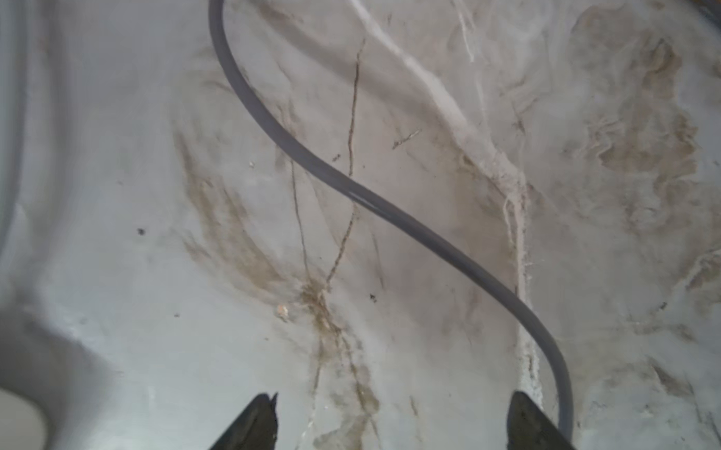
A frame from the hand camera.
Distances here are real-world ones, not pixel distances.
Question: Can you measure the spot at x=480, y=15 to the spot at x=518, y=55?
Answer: 1.0 inches.

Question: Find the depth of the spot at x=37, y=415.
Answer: 5.9 inches.

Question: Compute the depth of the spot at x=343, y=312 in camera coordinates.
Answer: 5.9 inches.

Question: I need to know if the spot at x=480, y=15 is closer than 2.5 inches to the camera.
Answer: No.

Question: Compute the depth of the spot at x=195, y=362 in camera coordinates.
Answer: 5.9 inches.

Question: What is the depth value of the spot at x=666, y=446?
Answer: 5.8 inches.

